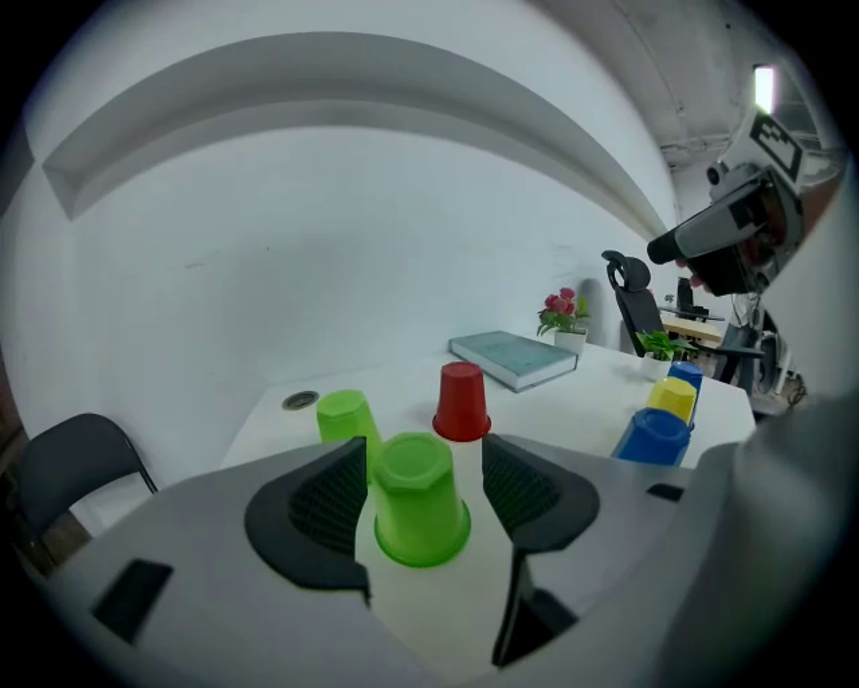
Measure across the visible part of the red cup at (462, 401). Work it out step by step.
True size: about 5.1 cm
Edges: (439, 397), (484, 405)
Size in the image = sqrt((484 - 439)^2 + (405 - 397)^2) = 46 px
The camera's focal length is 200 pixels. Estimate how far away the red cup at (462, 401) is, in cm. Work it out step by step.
Depth = focal length * true size / size in the image = 200 * 5.1 / 46 = 22.2 cm
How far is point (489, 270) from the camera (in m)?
0.525
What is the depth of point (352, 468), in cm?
7.7
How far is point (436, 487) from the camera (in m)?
0.079
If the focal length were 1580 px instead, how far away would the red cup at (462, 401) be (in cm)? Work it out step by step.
Depth = focal length * true size / size in the image = 1580 * 5.1 / 46 = 175.2 cm
